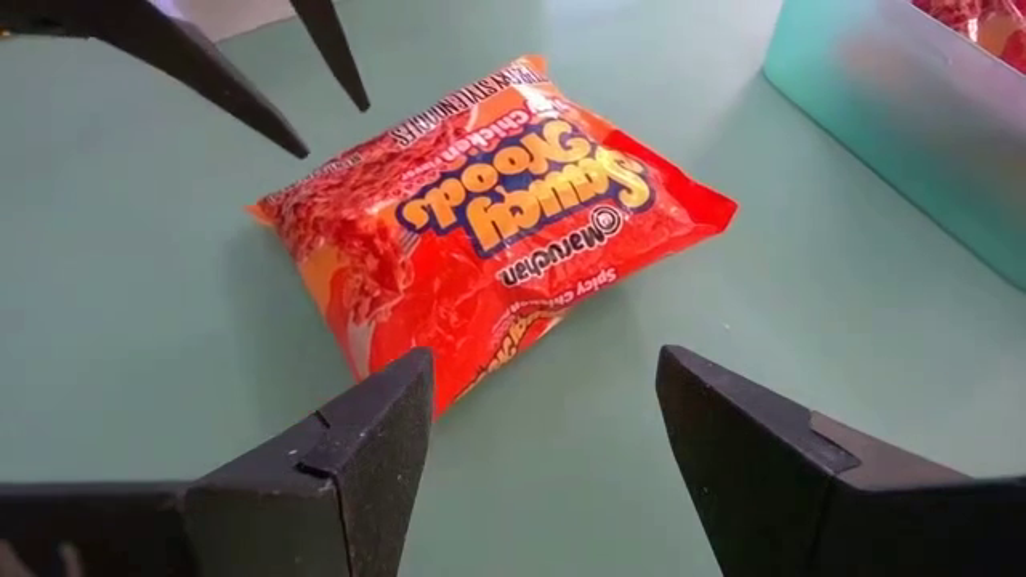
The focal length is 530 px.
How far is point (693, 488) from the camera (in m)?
0.094
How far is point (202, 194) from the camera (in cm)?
23.3
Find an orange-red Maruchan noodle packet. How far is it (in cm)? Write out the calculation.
Location: (465, 225)
Endpoints: (328, 321), (621, 131)
Apparent size = sqrt((621 - 328)^2 + (321 - 131)^2) = 349 px
Actual size: about 12.7 cm
Depth = focal length * actual size / apparent size = 530 * 12.7 / 349 = 19.3 cm
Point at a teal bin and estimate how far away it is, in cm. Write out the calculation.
Location: (914, 96)
Endpoints: (880, 174), (982, 50)
Apparent size = sqrt((982 - 880)^2 + (174 - 50)^2) = 161 px
Actual size: about 6.2 cm
Depth = focal length * actual size / apparent size = 530 * 6.2 / 161 = 20.4 cm
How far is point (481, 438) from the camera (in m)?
0.184
